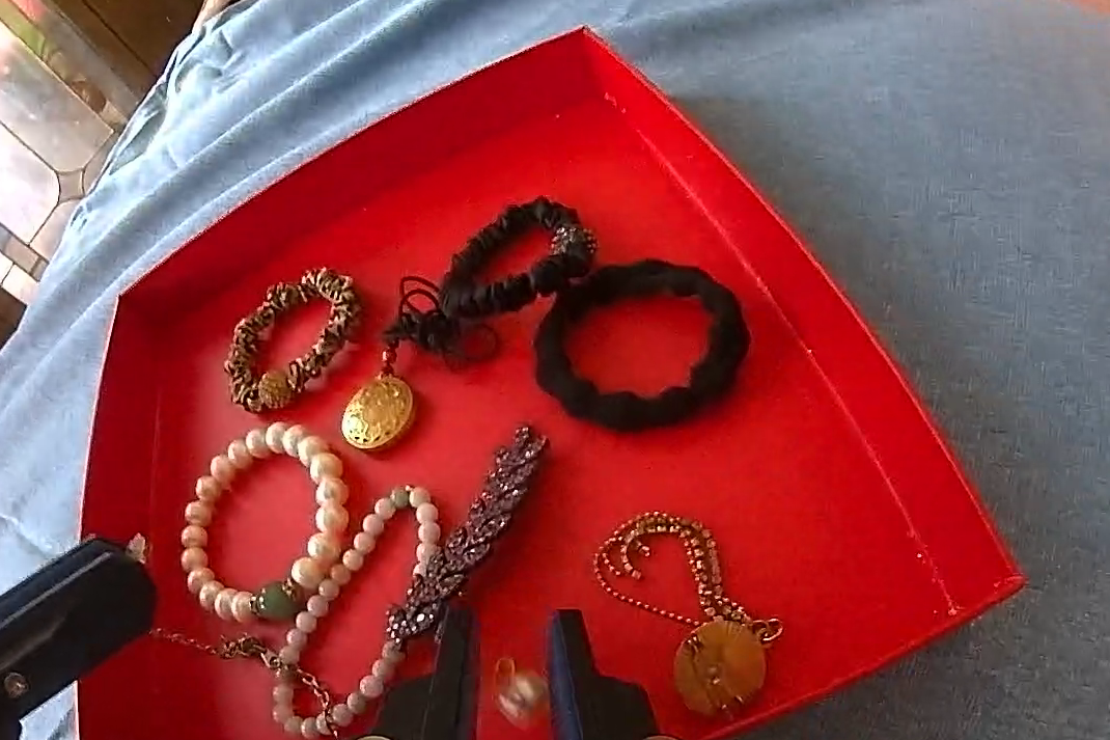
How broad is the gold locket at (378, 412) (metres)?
0.026 metres

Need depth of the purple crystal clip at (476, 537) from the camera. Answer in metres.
0.156 metres

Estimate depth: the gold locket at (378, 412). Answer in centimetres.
19.1 centimetres

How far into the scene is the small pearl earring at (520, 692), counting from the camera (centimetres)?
13.9 centimetres

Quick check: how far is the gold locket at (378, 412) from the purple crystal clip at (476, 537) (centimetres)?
5.8 centimetres

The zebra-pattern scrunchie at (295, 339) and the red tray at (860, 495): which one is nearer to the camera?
the red tray

